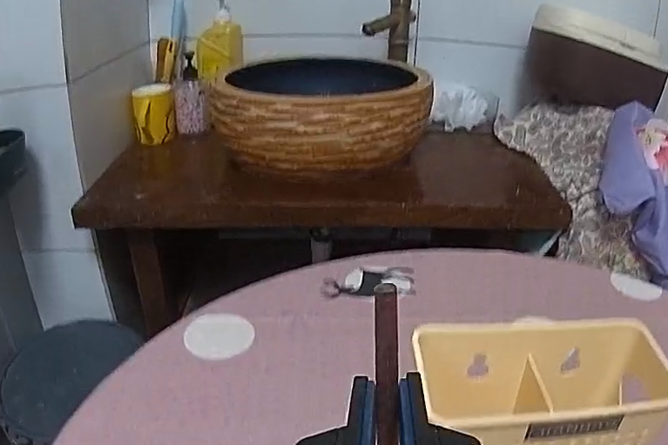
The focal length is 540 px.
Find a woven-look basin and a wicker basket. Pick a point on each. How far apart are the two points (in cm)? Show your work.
Woven-look basin: at (306, 116), depth ≈ 73.2 cm
Wicker basket: at (495, 383), depth ≈ 30.9 cm
Gap across the image ≈ 32.6 cm
Depth gap = 73.2 - 30.9 = 42.3 cm
Distance = sqrt(gap across the image^2 + depth gap^2) = sqrt(32.6^2 + 42.3^2) = 53.4 cm
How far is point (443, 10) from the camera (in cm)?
107.3
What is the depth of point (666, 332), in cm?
54.1
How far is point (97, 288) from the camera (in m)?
0.878
